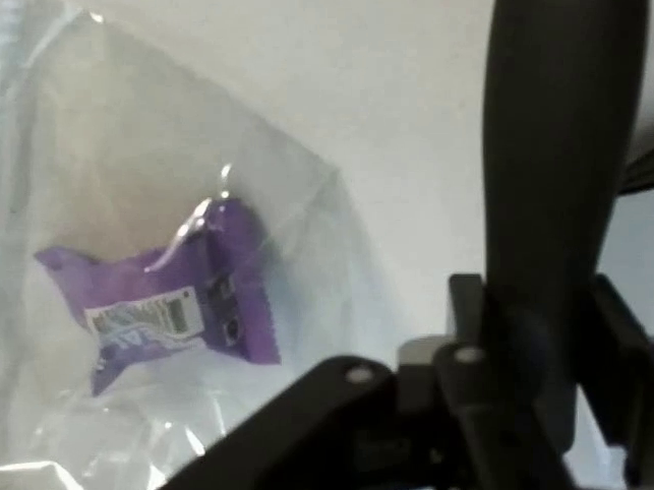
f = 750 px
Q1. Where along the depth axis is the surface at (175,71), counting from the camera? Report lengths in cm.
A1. 18.1 cm

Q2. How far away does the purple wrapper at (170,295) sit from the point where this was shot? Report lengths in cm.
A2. 19.6 cm

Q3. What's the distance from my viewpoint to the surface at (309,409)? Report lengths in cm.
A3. 11.1 cm

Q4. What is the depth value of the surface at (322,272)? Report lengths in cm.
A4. 21.9 cm

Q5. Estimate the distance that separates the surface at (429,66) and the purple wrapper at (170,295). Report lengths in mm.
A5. 87 mm

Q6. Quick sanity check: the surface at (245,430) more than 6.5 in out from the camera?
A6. no

